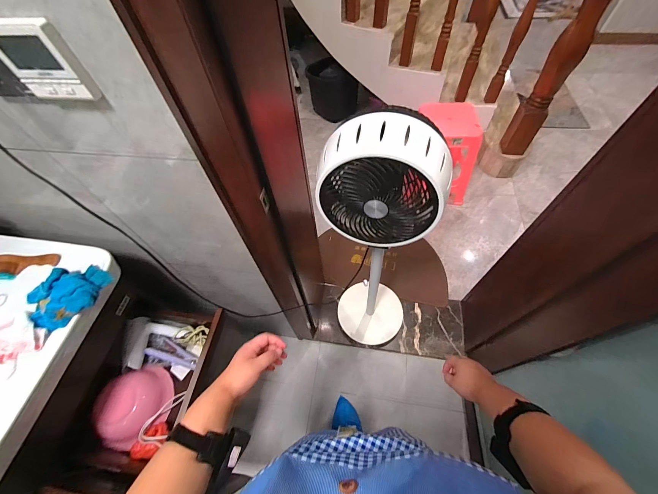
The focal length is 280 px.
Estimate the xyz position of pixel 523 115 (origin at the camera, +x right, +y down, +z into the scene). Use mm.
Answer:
(1048, -708, 1534)

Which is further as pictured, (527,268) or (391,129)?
(527,268)

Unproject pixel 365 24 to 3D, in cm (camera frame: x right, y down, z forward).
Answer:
(21.3, -131.0, 167.3)

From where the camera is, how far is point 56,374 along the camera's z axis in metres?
0.571

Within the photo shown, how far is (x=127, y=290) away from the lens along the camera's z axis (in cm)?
77.6

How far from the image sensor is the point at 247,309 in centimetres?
114.3

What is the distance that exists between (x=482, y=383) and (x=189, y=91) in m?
0.625

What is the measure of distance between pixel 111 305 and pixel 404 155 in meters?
0.752

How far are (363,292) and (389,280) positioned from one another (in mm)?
186

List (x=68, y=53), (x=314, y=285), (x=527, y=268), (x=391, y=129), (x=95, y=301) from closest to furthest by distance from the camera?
(x=68, y=53), (x=391, y=129), (x=95, y=301), (x=527, y=268), (x=314, y=285)

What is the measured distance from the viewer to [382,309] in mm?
1345

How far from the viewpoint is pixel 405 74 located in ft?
5.525

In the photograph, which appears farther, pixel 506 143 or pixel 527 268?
pixel 506 143

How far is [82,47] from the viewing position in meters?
0.331

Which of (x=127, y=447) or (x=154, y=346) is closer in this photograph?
(x=127, y=447)

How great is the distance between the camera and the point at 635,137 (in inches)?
21.71

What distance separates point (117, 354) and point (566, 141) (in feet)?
8.522

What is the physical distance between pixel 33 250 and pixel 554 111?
294.1 cm

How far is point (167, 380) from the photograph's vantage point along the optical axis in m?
0.833

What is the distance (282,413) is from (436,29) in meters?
2.476

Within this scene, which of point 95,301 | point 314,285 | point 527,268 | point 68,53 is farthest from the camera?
point 314,285

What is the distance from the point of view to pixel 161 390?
0.809 metres

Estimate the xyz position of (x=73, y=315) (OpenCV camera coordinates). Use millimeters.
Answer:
(-518, 140, 576)
